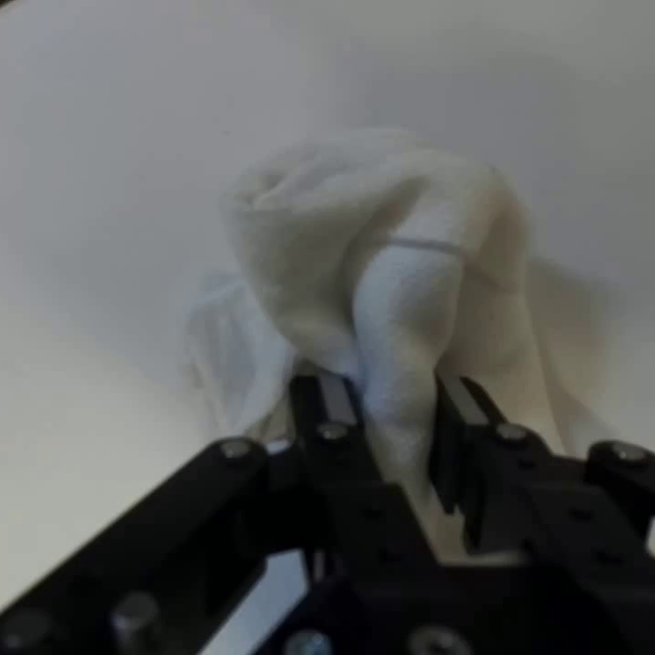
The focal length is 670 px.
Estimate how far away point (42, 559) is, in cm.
21.4
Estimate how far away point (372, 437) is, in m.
0.152
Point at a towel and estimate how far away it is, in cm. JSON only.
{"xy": [375, 226], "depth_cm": 15.5}
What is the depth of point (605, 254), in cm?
17.5
